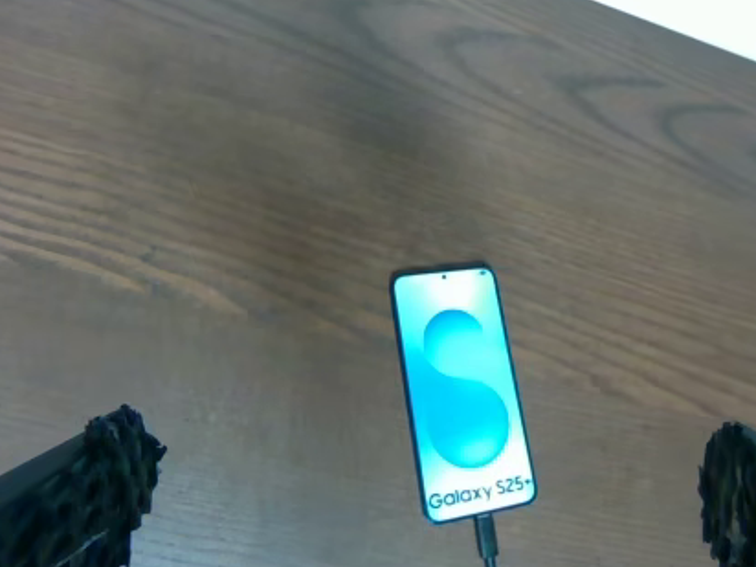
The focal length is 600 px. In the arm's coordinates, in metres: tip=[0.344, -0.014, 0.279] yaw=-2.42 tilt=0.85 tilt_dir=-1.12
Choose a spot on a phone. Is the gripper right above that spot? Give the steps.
Phone: at (474, 466)
Spot straight below the gripper: (286, 466)
Error right in the picture ≈ 0.115 m
Error up in the picture ≈ 0.001 m
Picture right, in the arm's axes = (cos(yaw), sin(yaw)) = (cos(-2.42), sin(-2.42)) = (-0.751, -0.661)
Picture up, in the arm's axes = (-sin(yaw), cos(yaw)) = (0.661, -0.751)
Move = error right * picture right + error up * picture up = 0.115 * (-0.751, -0.661) + 0.001 * (0.661, -0.751) = (-0.086, -0.077) m
Target = tip + move = (0.344, -0.014) + (-0.086, -0.077) = (0.258, -0.091) m
Length of the move = sqrt((-0.086)^2 + (-0.077)^2) = 0.115 m
Lined up (within 0.02 m)? 0.115 >= 0.02, so no
